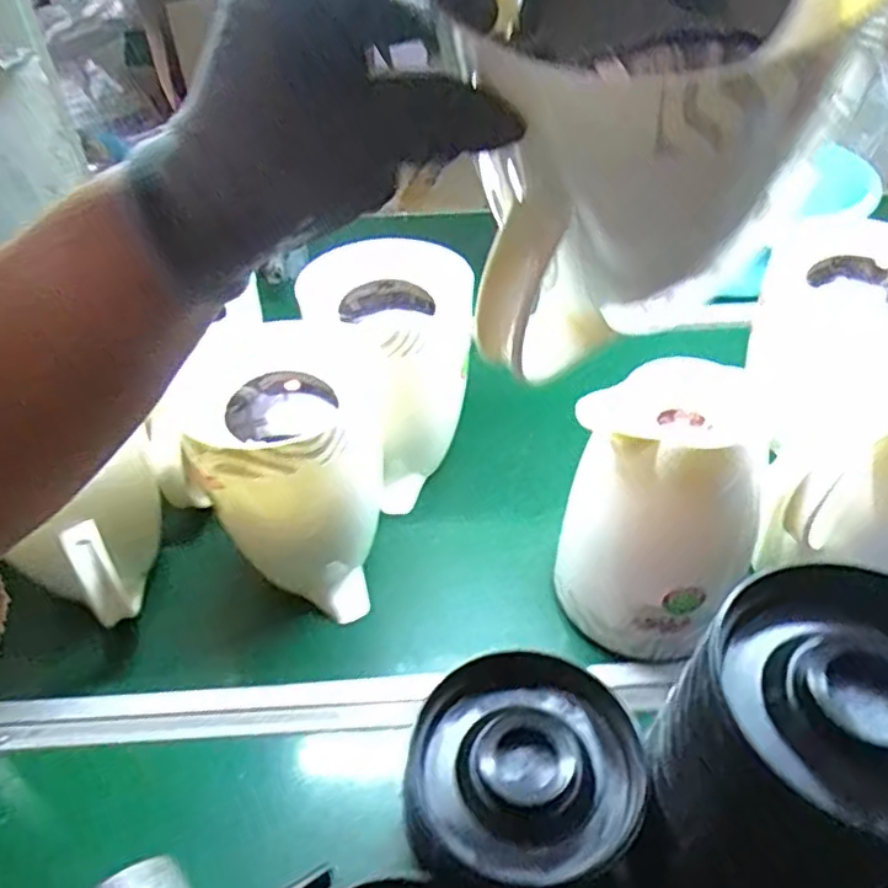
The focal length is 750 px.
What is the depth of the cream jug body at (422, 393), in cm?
76.0
